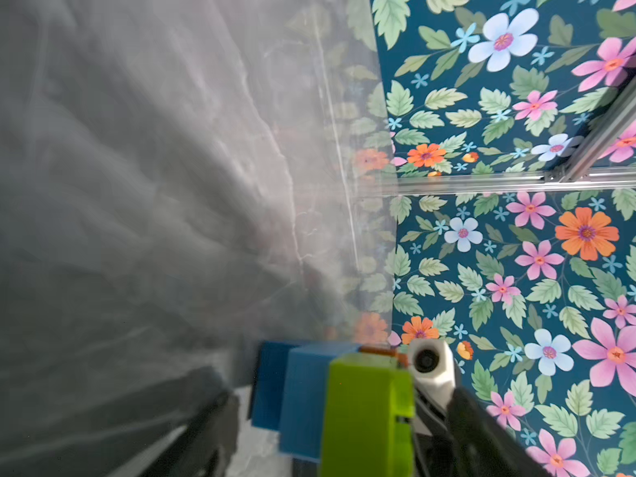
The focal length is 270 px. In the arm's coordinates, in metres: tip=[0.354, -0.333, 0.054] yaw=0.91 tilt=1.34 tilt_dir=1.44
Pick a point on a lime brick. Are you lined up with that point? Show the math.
Lime brick: at (364, 420)
Going straight down, the gripper lands at: (271, 391)
Offset right in the picture: about -0.025 m (measured parallel to the ground, though from here the point appears right of the landing spot)
Offset up in the picture: about 0.009 m (measured parallel to the ground, though from here the point appears below the landing spot)
Picture right, in the arm's axes = (cos(yaw), sin(yaw)) = (cos(0.91), sin(0.91)) = (0.614, 0.790)
Picture up, in the arm's axes = (-sin(yaw), cos(yaw)) = (-0.790, 0.614)
Move = offset right * picture right + offset up * picture up = -0.025 * (0.614, 0.790) + 0.009 * (-0.790, 0.614) = (-0.022, -0.014) m
Target = tip + move = (0.354, -0.333) + (-0.022, -0.014) = (0.332, -0.347) m
Length of the move = sqrt((-0.022)^2 + (-0.014)^2) = 0.026 m
Lined up (within 0.02 m)? 0.026 >= 0.02, so no
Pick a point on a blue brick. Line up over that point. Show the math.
Blue brick: at (305, 402)
Going straight down, the gripper lands at: (271, 391)
Offset right in the picture: about -0.008 m (measured parallel to the ground, though from here the point appears right of the landing spot)
Offset up in the picture: about 0.002 m
Picture right, in the arm's axes = (cos(yaw), sin(yaw)) = (cos(0.91), sin(0.91)) = (0.614, 0.790)
Picture up, in the arm's axes = (-sin(yaw), cos(yaw)) = (-0.790, 0.614)
Move = offset right * picture right + offset up * picture up = -0.008 * (0.614, 0.790) + 0.002 * (-0.790, 0.614) = (-0.006, -0.005) m
Target = tip + move = (0.354, -0.333) + (-0.006, -0.005) = (0.348, -0.338) m
Length of the move = sqrt((-0.006)^2 + (-0.005)^2) = 0.008 m
Lined up before the move (within 0.02 m)? 0.008 < 0.02, so yes
